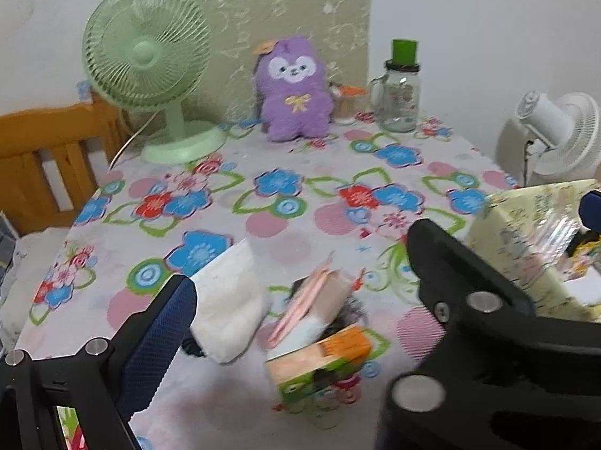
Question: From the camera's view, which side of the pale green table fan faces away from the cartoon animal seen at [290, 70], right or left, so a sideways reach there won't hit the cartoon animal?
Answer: Left.

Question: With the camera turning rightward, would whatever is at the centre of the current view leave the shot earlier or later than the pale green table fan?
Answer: Later.

